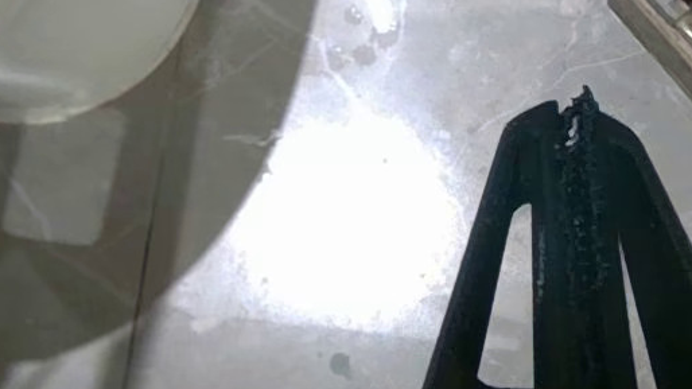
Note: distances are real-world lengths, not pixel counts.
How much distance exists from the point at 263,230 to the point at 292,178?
44mm

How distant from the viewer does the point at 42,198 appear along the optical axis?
2.266ft

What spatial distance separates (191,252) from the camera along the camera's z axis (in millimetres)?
667

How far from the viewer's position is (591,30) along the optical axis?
66.2cm

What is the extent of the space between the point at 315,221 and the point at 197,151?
105 millimetres

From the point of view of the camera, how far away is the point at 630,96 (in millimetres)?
647

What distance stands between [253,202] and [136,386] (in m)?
0.15

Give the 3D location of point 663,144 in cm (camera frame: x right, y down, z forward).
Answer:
(24.0, -3.7, 63.2)

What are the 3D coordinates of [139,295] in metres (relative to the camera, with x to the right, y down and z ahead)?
(-0.145, 0.073, 0.666)

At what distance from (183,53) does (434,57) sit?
0.19 metres

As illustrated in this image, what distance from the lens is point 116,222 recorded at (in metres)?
0.68

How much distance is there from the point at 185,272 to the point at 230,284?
0.04 m

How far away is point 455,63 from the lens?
0.67 m

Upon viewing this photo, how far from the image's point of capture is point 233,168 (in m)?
0.68

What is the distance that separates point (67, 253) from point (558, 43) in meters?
0.40

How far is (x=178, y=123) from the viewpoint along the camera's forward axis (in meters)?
0.69

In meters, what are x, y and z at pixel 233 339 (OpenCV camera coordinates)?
(-0.076, 0.104, 0.650)

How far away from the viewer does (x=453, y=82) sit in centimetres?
66.7
